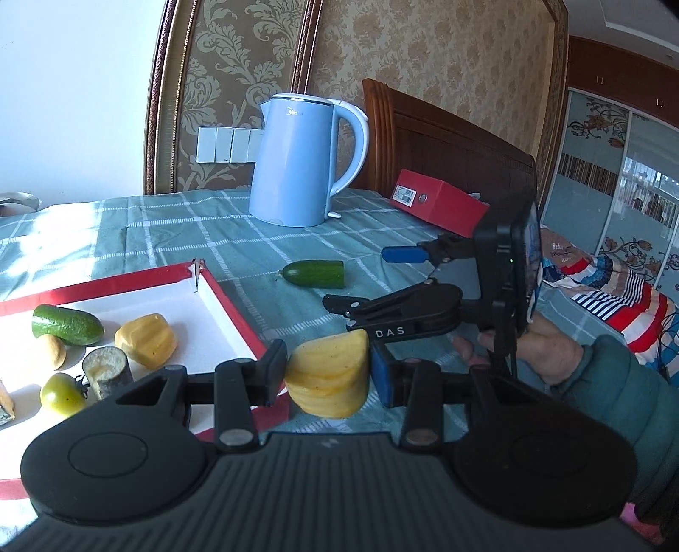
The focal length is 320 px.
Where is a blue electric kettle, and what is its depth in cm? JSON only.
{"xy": [293, 179], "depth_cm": 52.7}
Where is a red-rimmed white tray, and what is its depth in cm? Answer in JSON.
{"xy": [213, 334], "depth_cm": 26.9}
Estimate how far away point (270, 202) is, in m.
0.54
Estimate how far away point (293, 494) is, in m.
0.04
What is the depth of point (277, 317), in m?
0.32
